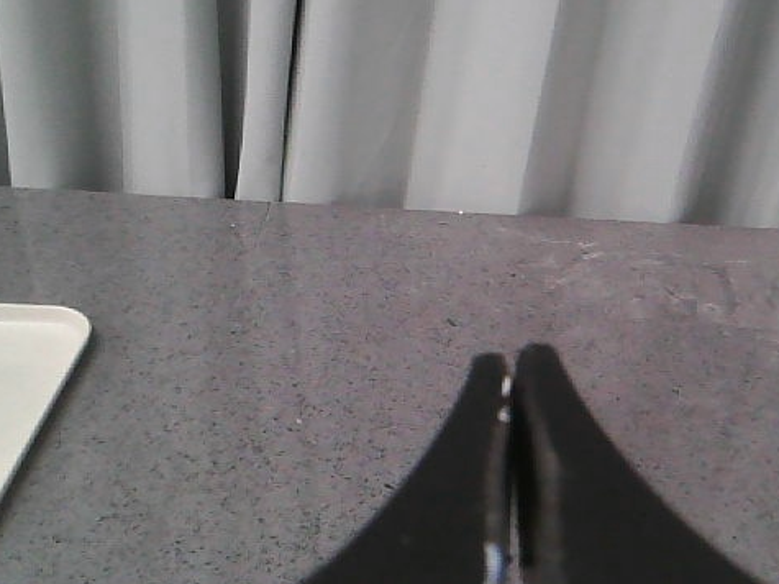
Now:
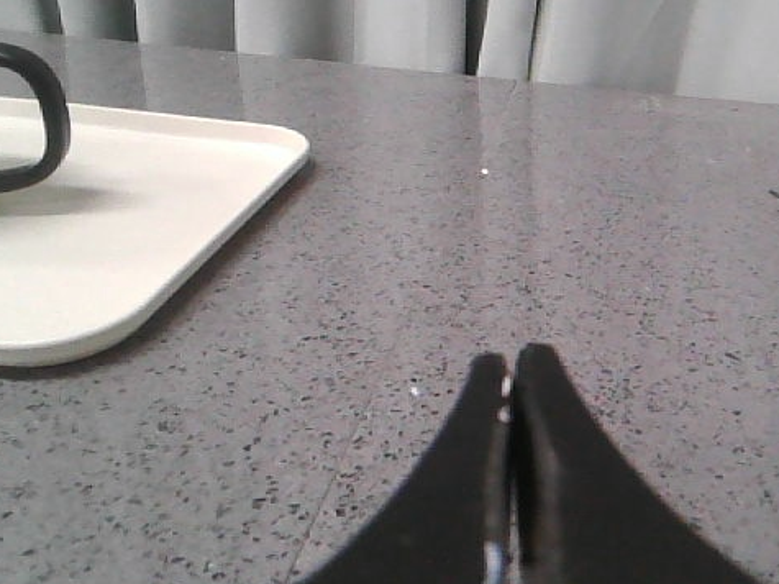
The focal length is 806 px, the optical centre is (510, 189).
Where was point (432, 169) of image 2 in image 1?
[194, 327]
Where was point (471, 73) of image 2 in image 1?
[230, 195]
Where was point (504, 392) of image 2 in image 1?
on the gripper
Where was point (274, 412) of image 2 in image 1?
[85, 583]
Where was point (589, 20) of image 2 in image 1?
[327, 155]
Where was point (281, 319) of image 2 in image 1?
[82, 503]
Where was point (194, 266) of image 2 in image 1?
[13, 471]
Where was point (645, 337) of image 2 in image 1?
[337, 478]
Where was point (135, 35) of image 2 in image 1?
out of view
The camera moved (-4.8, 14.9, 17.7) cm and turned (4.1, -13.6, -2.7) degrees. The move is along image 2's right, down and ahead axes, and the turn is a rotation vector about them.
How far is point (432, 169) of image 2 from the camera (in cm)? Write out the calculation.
In image 1: (194, 327)
Lens distortion: small
With the camera's turn undone = (194, 327) rotated by (-4.1, 13.6, 2.7) degrees = (390, 367)
Parallax in y = 367 − 169 = 198 px
Pixels from centre = 367 − 189 = 178 px
Depth = (focal length × move down − pixels from centre × move ahead) ÷ parallax = (806 × 14.9 − 178 × 17.7) ÷ 198 = (12009.4 − 3150.6) ÷ 198 = 8858.8 ÷ 198 = 44.7 cm
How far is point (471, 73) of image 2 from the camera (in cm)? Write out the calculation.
In image 1: (230, 195)
Lens distortion: small
With the camera's turn undone = (230, 195) rotated by (-4.1, 13.6, 2.7) degrees = (430, 243)
Parallax in y = 243 − 73 = 170 px
Pixels from centre = 243 − 189 = 54 px
Depth = (focal length × move down − pixels from centre × move ahead) ÷ parallax = (806 × 14.9 − 54 × 17.7) ÷ 170 = (12009.4 − 955.8) ÷ 170 = 11053.6 ÷ 170 = 65.0 cm
